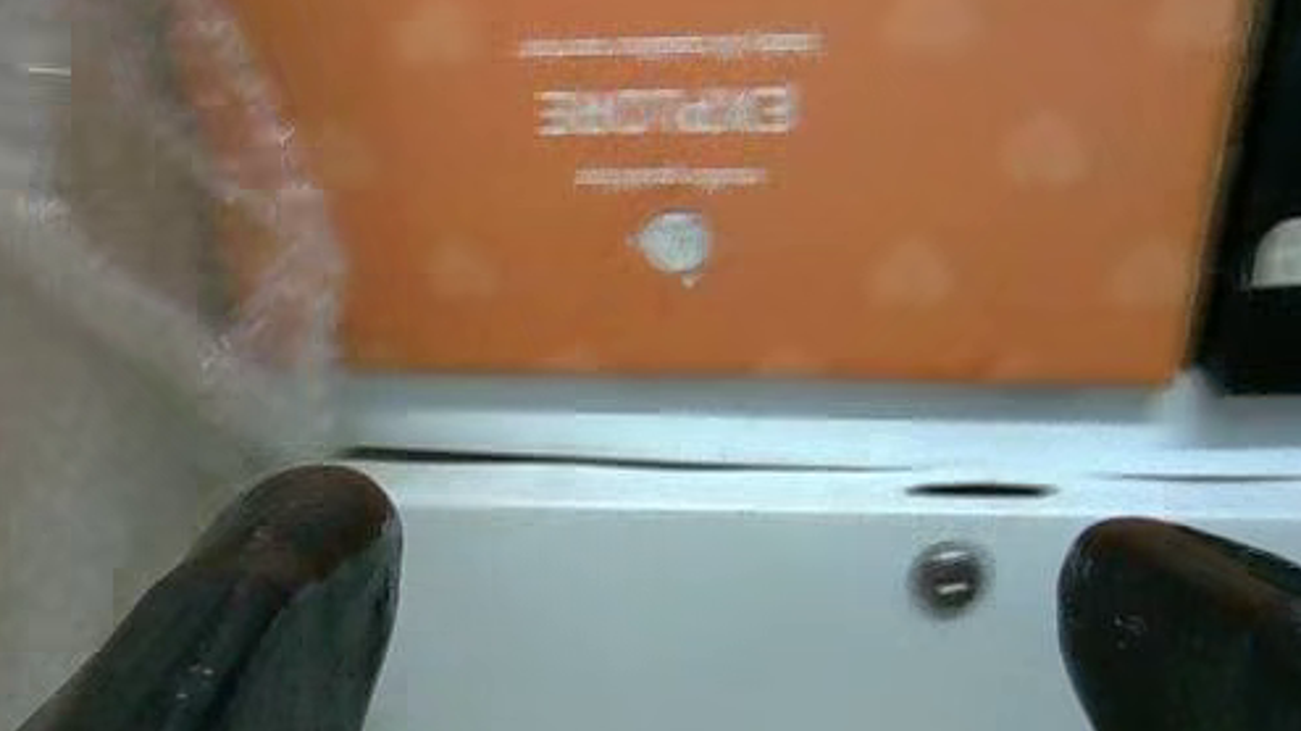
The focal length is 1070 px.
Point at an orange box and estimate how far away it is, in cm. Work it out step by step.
Location: (639, 114)
Endpoints: (287, 118), (1228, 118)
Span in the image = 1228 - 287 = 941 px
True span ≈ 24.5 cm
Distance from the camera = focal length · true span / span in the image = 1070 · 24.5 / 941 = 27.9 cm
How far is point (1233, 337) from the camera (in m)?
0.282
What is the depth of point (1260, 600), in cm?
7.5
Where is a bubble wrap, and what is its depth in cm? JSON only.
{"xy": [48, 379], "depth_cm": 21.2}
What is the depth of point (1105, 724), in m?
0.095
